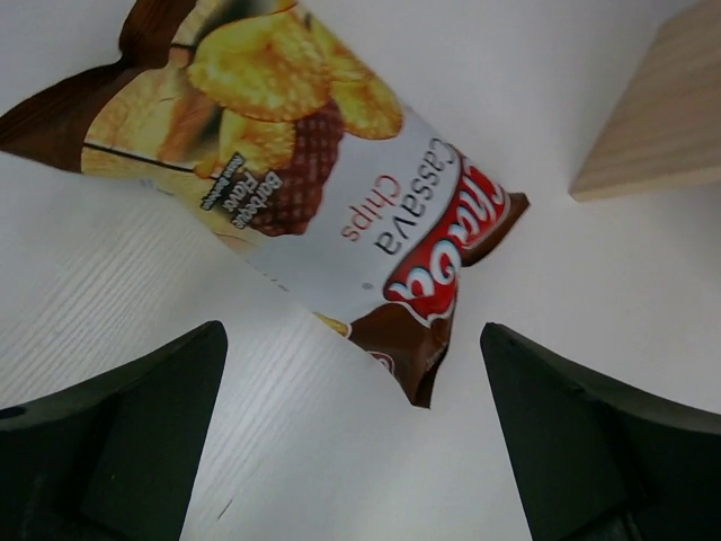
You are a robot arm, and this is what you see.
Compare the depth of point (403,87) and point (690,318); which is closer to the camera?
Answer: point (403,87)
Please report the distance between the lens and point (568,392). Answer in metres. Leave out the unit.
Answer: 0.089
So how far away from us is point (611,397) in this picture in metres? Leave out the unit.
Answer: 0.083
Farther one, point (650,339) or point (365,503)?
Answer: point (650,339)
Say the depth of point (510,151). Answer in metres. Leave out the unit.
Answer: 0.356
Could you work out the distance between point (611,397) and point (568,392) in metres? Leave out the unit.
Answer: 0.008
